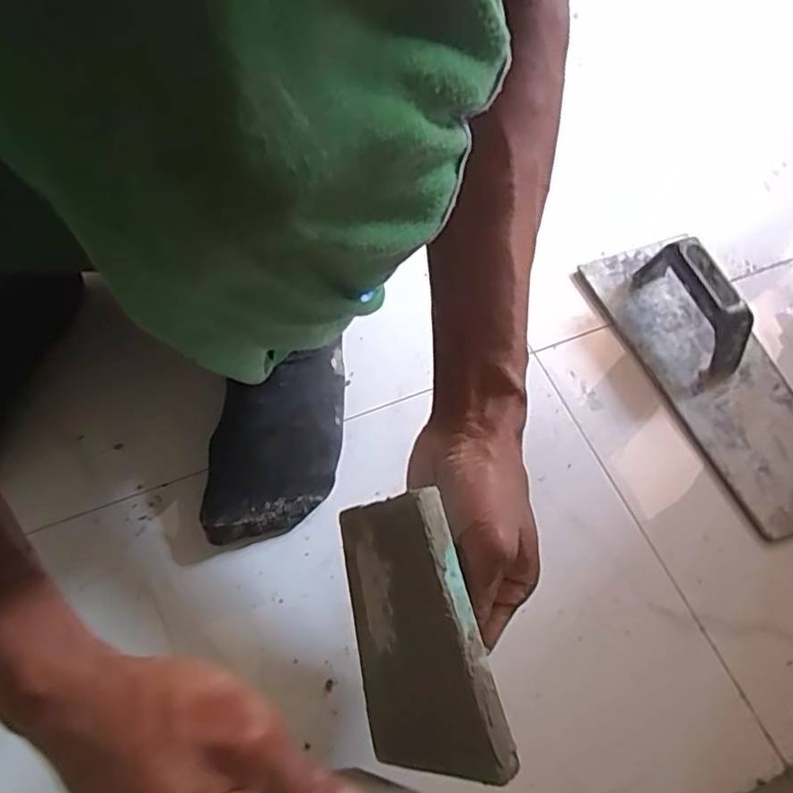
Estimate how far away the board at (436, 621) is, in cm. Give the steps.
Endpoints: (376, 500), (461, 780)
True span ≈ 15.9 cm
Span in the image = sqrt((461 - 376)^2 + (780 - 500)^2) = 293 px
Focal length ≈ 600 px
Distance = focal length * true span / span in the image = 600 * 15.9 / 293 = 32.6 cm
